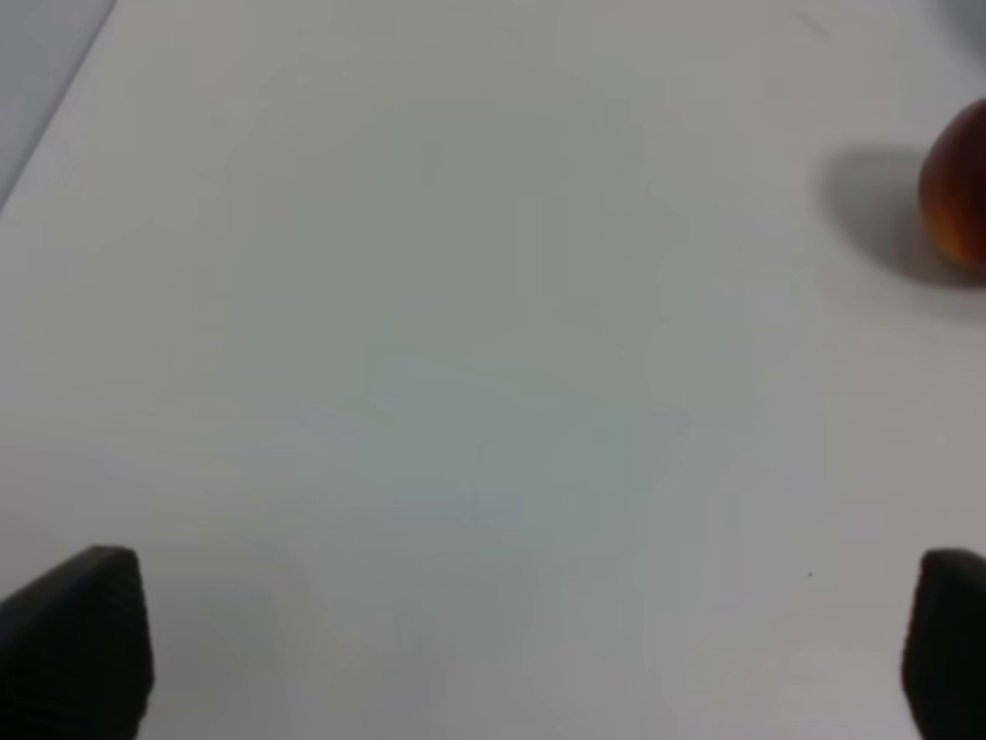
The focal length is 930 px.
Question: Give the along-axis distance from the fingertip plane to the apple @ (959, 201).
A) 11 in
B) 7 in
Answer: A) 11 in

Question: How far do the fingertips need to slide left or right to match up with the apple @ (959, 201)?
A) left by 7 in
B) right by 7 in
Answer: B) right by 7 in

